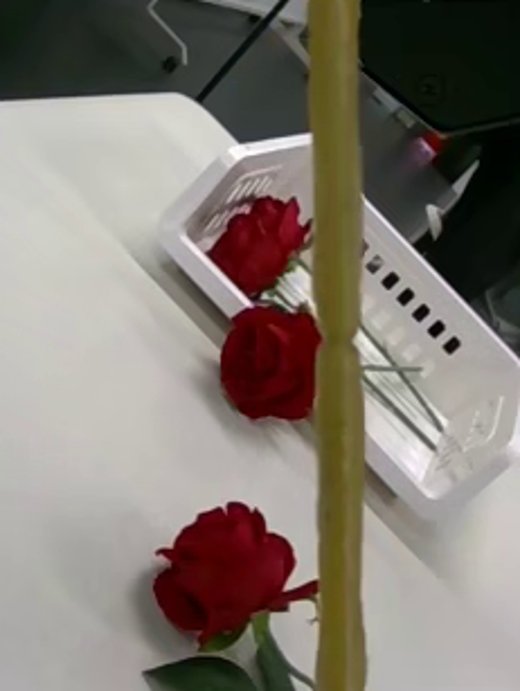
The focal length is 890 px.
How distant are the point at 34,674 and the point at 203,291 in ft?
1.31

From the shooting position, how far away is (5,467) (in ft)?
1.69

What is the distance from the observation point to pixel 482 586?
2.655 feet

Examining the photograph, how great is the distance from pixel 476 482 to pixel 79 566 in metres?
0.37

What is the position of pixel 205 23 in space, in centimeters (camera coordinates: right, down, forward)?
(-26.3, -158.0, 425.7)

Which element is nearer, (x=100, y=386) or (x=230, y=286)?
(x=100, y=386)

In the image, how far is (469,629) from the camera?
738 mm

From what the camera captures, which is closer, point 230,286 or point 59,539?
point 59,539

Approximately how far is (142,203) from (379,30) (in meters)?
0.76

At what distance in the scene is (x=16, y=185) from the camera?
2.381ft

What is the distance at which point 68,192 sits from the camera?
775 millimetres

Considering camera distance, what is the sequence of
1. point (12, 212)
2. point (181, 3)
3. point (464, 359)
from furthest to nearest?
point (181, 3)
point (464, 359)
point (12, 212)

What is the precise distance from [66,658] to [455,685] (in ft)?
1.11

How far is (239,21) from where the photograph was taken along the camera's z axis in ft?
15.37

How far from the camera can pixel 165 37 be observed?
3563mm

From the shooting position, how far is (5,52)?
2636 millimetres

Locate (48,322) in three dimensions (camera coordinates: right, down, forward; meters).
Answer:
(-0.147, -0.017, 0.632)
